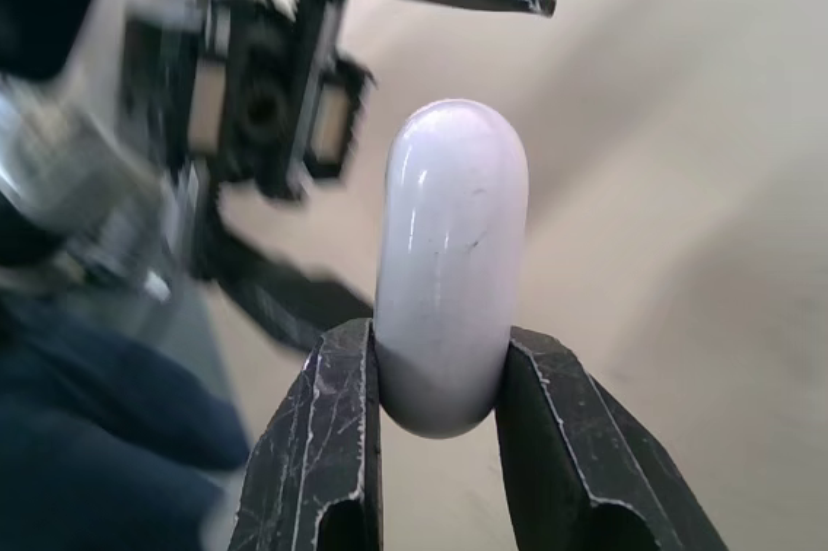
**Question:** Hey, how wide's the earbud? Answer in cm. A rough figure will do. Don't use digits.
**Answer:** two centimetres

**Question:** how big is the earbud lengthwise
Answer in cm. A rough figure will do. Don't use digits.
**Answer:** five centimetres

